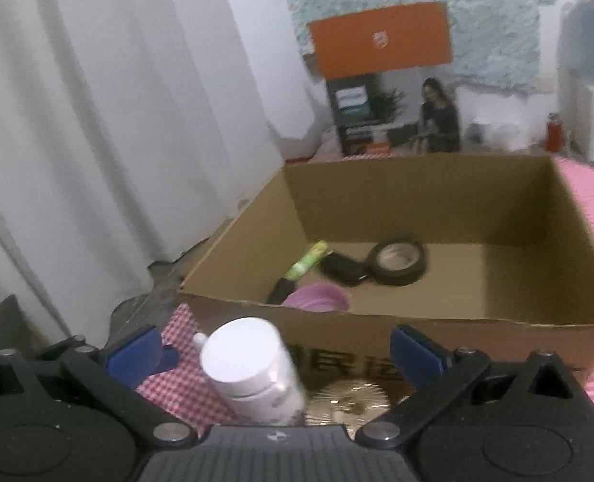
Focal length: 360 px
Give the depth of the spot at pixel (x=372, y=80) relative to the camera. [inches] Approximately 40.2 in.
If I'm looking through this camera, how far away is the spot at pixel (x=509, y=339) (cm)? Approximately 16.7 cm.
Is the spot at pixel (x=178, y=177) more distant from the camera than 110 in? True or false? False.
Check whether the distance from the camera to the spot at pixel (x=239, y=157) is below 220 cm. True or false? True.
